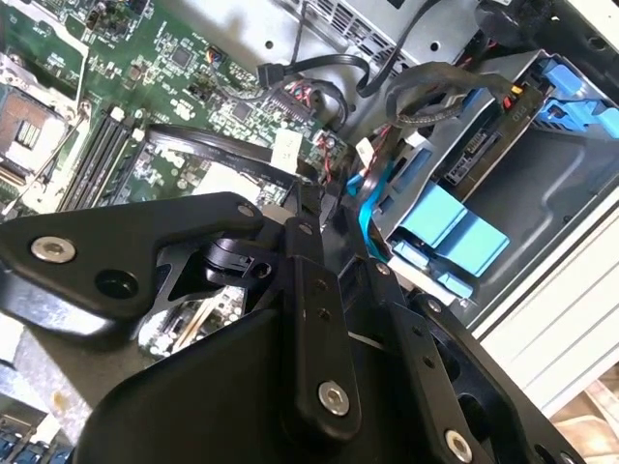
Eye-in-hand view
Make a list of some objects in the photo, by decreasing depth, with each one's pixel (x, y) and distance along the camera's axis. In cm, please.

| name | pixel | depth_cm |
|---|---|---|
| metal CPU socket | [30, 130] | 30.3 |
| black memory slot | [105, 145] | 29.7 |
| black cable | [327, 88] | 28.9 |
| green circuit board | [135, 58] | 28.8 |
| black cable | [268, 74] | 26.9 |
| teal ribbon cable | [353, 186] | 23.7 |
| blue plastic latch | [461, 289] | 20.0 |
| blue plastic latch | [473, 244] | 19.7 |
| blue plastic latch | [574, 116] | 19.6 |
| blue plastic latch | [403, 249] | 19.6 |
| blue plastic latch | [436, 212] | 19.1 |
| black cable | [243, 157] | 17.8 |
| blue plastic latch | [562, 77] | 16.5 |
| black cable | [444, 76] | 13.1 |

